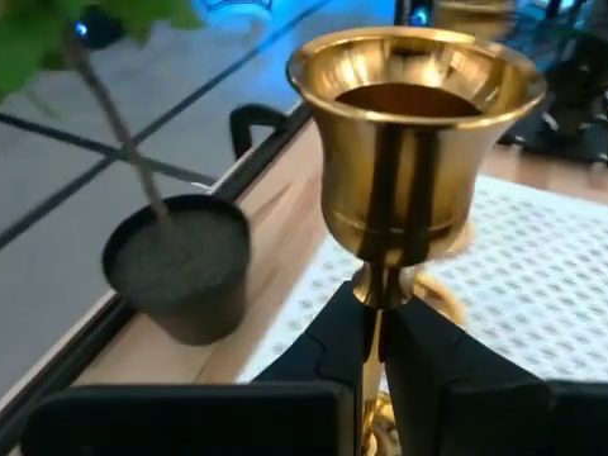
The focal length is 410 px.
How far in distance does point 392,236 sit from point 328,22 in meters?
3.94

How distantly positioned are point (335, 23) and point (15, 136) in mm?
2520

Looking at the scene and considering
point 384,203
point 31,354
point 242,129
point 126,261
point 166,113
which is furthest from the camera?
point 166,113

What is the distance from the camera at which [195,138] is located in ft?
7.96

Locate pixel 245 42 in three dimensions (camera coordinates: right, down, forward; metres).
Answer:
(-0.478, -1.527, 3.425)

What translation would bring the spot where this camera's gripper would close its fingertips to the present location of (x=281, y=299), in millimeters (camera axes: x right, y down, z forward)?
(-42, 56, 331)

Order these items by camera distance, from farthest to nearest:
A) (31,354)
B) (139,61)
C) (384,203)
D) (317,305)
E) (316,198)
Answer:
(139,61) > (31,354) > (316,198) > (317,305) > (384,203)

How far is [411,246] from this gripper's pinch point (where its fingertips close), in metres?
0.04

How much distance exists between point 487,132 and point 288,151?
1.881 ft

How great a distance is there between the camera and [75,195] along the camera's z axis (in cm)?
213.8

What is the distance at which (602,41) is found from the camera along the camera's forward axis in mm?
448

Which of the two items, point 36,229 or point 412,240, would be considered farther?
point 36,229

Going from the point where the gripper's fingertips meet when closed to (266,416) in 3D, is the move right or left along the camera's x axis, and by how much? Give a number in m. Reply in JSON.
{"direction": "left", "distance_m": 0.022}

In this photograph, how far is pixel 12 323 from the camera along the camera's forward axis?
5.242 ft

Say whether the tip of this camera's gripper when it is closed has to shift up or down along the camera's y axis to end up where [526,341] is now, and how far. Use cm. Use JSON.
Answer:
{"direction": "down", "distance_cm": 4.8}

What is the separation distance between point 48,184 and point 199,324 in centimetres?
224.8

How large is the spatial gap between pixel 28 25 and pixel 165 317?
0.23 metres

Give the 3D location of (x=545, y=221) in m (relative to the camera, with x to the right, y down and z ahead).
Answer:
(0.188, -0.006, 0.305)

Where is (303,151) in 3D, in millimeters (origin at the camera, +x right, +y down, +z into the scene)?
(0, -116, 624)

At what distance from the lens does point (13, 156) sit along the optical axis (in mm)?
2428

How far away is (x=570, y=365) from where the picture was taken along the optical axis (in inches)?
8.76

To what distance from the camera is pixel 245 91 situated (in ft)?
9.23

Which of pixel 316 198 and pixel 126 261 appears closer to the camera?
pixel 126 261

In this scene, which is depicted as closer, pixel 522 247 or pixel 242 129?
pixel 522 247

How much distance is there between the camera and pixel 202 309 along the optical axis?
0.35 metres

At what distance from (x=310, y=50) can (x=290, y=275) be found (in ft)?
1.28

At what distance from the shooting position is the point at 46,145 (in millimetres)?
2505
